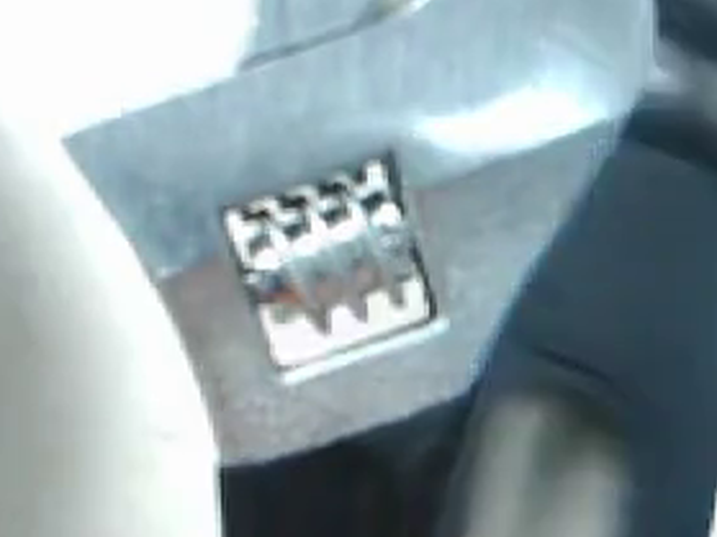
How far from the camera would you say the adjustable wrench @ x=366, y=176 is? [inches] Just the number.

3.9

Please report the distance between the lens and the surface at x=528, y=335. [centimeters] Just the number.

22.2

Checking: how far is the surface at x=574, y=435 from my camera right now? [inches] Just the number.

8.6

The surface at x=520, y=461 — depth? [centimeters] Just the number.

21.9

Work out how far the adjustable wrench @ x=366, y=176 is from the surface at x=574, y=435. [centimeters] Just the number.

12.9

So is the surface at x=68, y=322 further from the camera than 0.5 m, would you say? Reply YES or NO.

NO

